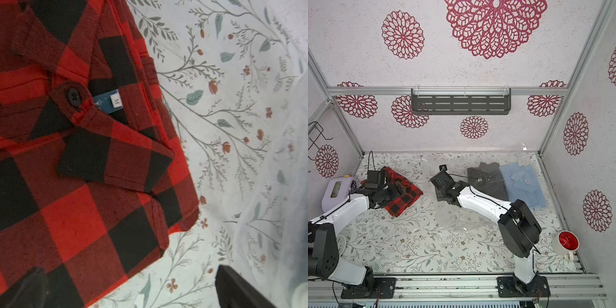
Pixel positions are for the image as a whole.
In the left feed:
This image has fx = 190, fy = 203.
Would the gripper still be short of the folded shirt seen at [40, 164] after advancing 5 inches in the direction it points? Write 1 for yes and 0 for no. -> 0
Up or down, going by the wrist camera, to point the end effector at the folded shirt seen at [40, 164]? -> up
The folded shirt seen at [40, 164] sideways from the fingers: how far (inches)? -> left 2.7 inches
